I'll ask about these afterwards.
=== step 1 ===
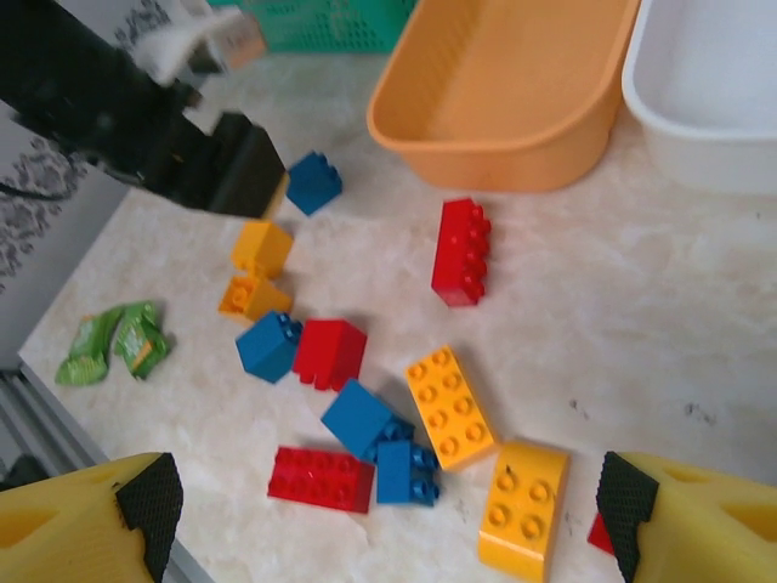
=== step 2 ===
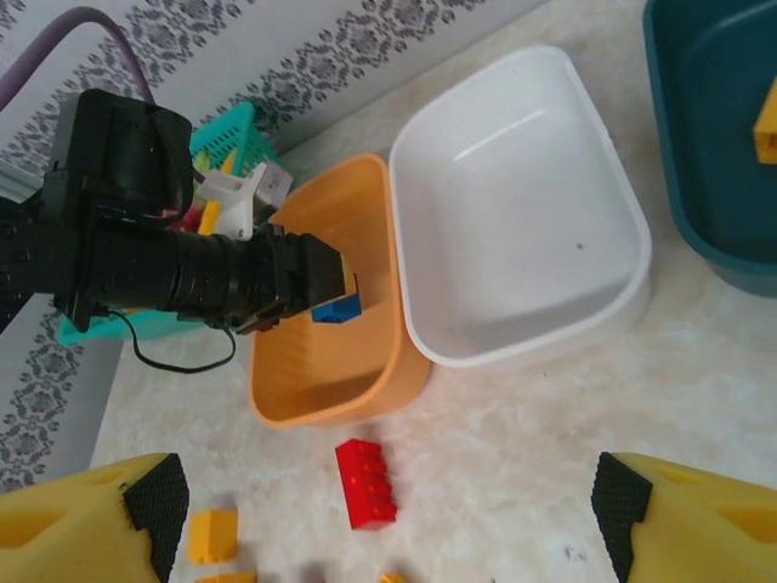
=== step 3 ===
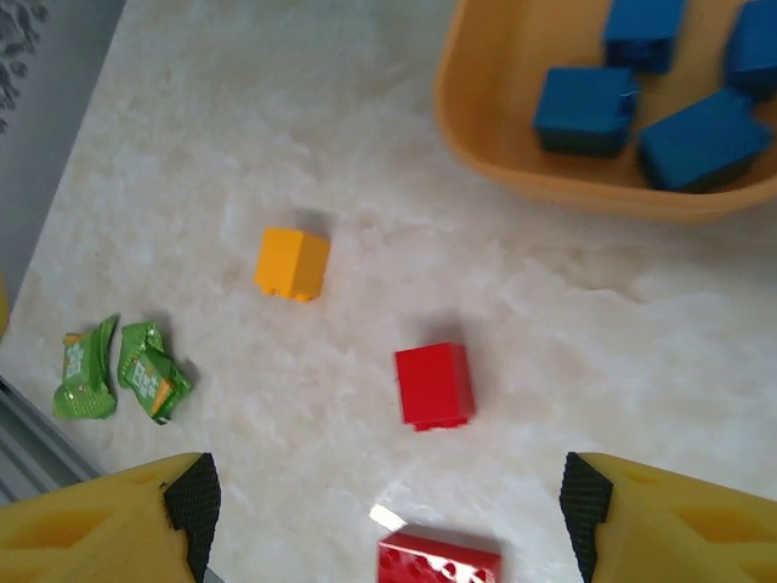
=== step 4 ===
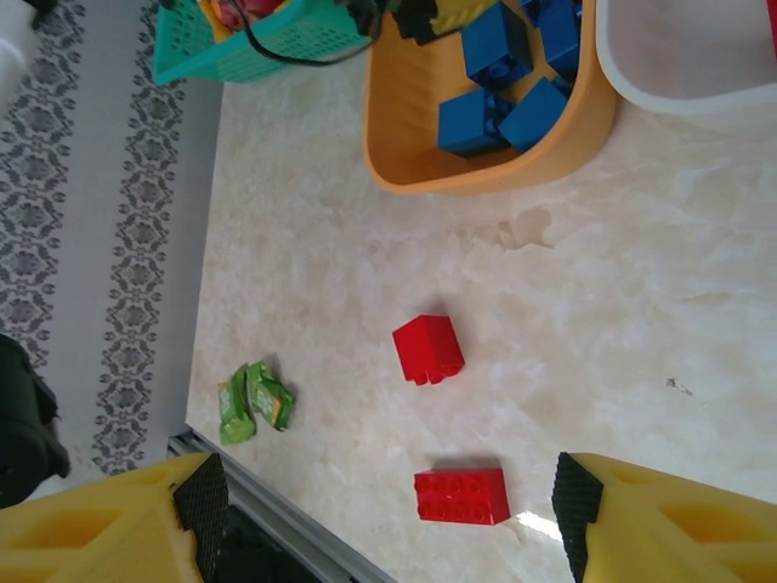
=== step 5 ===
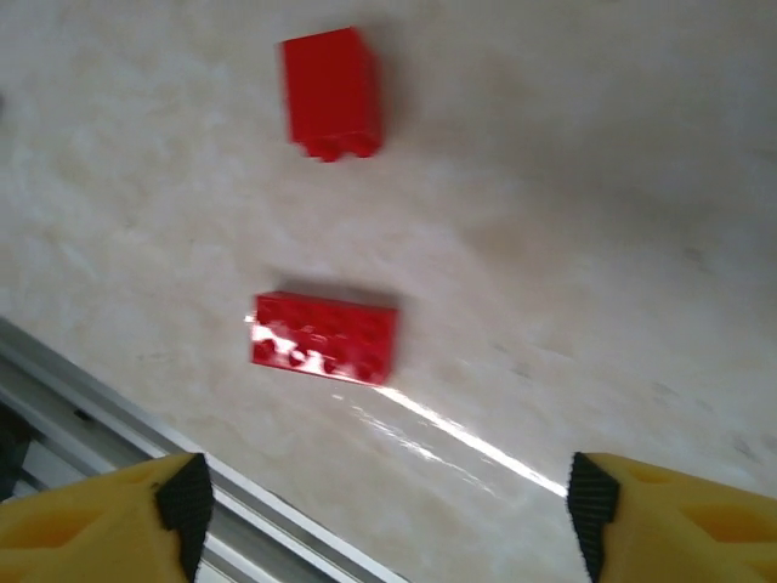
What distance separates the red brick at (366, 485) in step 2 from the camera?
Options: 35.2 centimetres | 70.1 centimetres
35.2 centimetres
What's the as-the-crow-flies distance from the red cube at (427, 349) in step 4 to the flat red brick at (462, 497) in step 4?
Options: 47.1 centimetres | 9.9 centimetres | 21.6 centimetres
9.9 centimetres
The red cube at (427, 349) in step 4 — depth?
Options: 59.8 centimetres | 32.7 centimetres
32.7 centimetres
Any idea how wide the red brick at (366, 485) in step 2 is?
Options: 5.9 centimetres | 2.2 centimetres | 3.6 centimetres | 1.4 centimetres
3.6 centimetres
